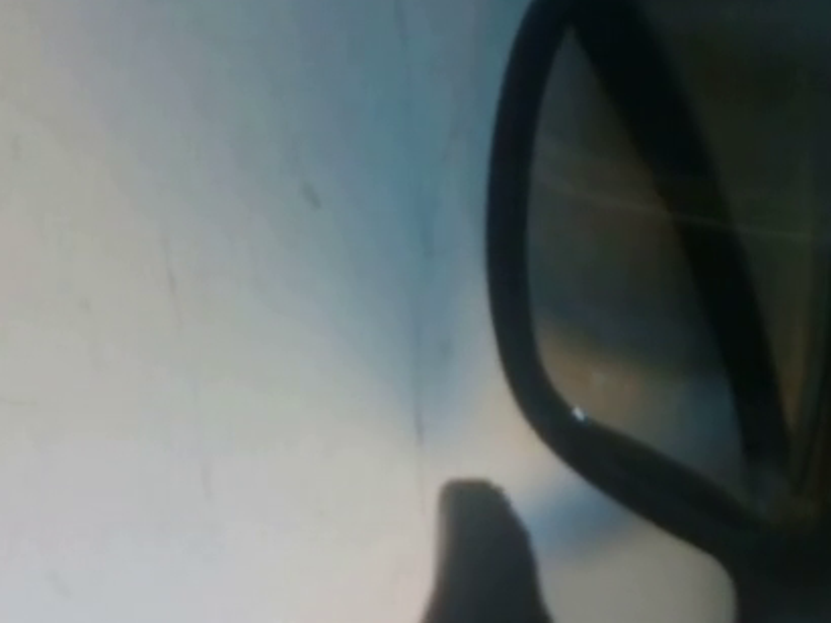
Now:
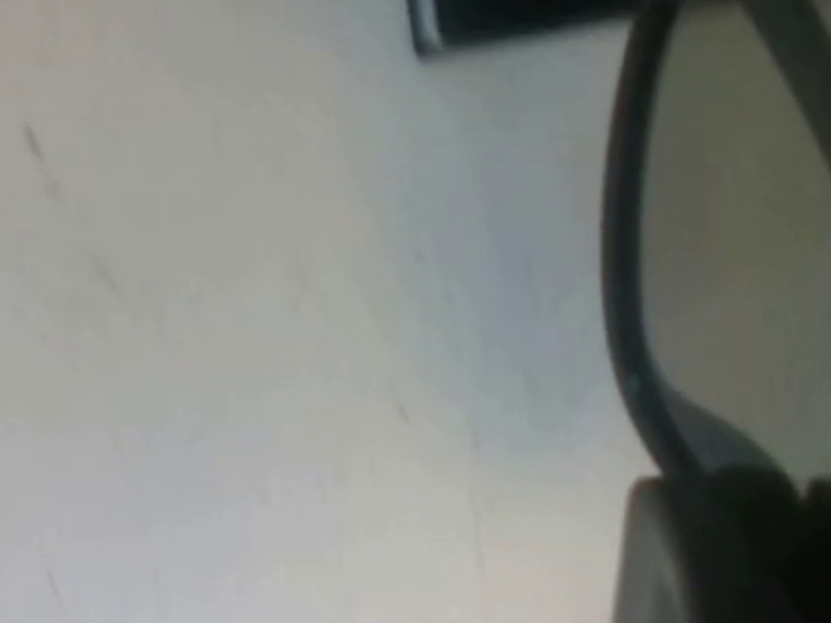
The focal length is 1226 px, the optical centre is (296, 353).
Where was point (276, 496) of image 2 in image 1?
[108, 328]
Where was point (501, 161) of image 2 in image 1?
out of view
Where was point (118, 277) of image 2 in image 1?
out of view
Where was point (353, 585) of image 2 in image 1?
[223, 478]
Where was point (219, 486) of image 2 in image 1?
[19, 304]
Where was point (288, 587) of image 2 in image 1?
[123, 472]
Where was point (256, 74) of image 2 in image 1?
out of view
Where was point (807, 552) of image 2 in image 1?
on the gripper
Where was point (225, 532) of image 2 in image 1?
[27, 379]
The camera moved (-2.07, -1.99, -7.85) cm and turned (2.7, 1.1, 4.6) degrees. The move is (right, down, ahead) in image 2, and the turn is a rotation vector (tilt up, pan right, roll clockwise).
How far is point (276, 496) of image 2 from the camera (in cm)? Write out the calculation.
Same point in image 1: (108, 328)
Lens distortion: small
Corrected for the turn = (108, 328) rotated by (-2.7, -1.1, -4.6) degrees = (85, 402)
Disparity in x = 85 - 276 = -191 px
Pixels from centre = 85 - 296 = -211 px
Depth = (focal length * move right - pixels from centre * move ahead) / disparity = (1226 * (-2.07) - (-211) * (-7.85)) / (-191) = (-2537.82 - 1656.35) / (-191) = -4194.17 / (-191) = 22.0 cm
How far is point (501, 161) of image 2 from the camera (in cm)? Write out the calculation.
Same point in image 1: out of view, so can't triangulate
Estimated depth: about 20.5 cm
